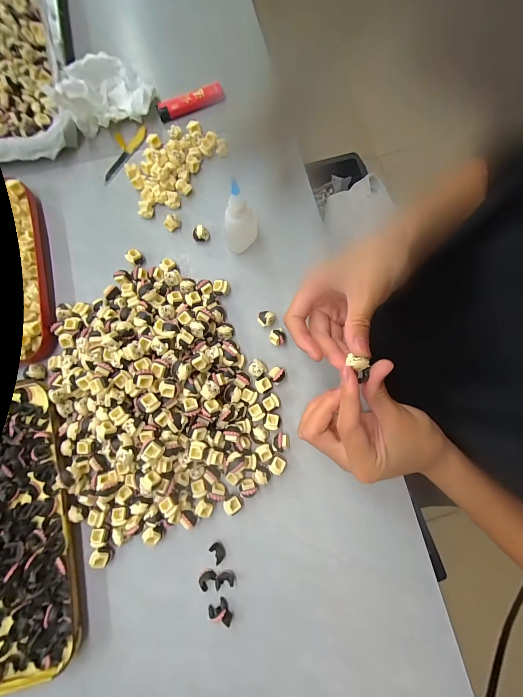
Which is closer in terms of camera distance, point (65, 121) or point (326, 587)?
point (326, 587)

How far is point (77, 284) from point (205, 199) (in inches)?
6.47

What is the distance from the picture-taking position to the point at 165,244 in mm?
309

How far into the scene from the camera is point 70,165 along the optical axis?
330mm

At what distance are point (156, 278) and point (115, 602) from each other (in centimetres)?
29.7

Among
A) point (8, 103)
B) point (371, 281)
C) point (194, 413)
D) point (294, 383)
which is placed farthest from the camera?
point (8, 103)

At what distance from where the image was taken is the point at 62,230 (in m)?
0.31

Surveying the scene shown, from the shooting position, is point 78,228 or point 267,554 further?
point 78,228

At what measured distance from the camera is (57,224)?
314mm

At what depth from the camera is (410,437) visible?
0.22 meters

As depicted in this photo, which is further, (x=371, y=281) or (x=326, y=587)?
(x=326, y=587)

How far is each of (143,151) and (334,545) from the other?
452 mm

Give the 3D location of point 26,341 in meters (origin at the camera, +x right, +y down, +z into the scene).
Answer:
(-0.216, -0.007, 0.264)

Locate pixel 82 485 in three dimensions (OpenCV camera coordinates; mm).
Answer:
(-161, 122, 258)

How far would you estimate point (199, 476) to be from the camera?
0.26 m

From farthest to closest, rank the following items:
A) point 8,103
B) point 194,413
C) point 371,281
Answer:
point 8,103 > point 194,413 > point 371,281

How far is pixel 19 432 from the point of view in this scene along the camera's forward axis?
0.26 m

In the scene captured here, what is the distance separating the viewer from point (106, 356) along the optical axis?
25.7 centimetres

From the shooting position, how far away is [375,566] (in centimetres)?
25.7

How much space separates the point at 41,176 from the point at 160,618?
466 millimetres

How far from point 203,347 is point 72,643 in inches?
10.35

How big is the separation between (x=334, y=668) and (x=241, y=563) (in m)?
0.11

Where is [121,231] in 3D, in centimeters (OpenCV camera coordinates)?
(-15.1, -12.6, 31.0)
